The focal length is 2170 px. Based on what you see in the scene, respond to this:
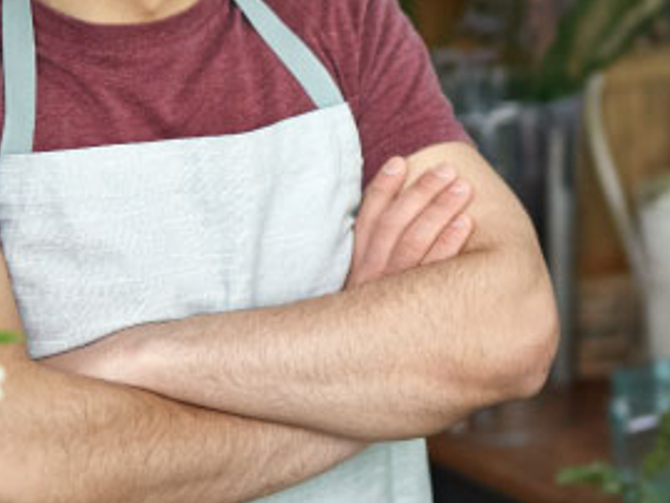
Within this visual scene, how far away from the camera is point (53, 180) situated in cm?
162

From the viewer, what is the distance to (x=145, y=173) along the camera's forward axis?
5.42 ft

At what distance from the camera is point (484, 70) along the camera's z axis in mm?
2557

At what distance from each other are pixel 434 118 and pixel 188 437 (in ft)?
1.26

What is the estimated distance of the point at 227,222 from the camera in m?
1.68

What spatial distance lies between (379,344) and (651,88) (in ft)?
4.08

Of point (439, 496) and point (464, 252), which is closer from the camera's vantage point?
point (464, 252)

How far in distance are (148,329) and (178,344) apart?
0.03 meters

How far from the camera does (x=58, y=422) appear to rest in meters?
1.48

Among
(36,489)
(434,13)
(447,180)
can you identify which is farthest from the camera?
(434,13)

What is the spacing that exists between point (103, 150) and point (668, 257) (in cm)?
109

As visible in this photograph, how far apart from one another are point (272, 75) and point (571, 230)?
3.15 feet

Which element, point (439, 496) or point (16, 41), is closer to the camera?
point (16, 41)

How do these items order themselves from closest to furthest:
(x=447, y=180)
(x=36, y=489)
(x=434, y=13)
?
(x=36, y=489) < (x=447, y=180) < (x=434, y=13)

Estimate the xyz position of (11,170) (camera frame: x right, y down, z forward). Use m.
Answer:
(-0.24, -0.06, 1.61)

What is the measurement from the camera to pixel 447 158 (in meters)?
1.75

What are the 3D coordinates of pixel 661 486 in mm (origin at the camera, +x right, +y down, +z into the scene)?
(347, 250, 2297)

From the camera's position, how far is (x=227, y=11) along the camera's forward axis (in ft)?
5.74

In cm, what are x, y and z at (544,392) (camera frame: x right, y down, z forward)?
(26, 17, 266)

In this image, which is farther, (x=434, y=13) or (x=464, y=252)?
(x=434, y=13)

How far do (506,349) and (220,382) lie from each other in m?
0.23

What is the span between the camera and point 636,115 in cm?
274

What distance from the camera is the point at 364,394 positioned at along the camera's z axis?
5.21ft
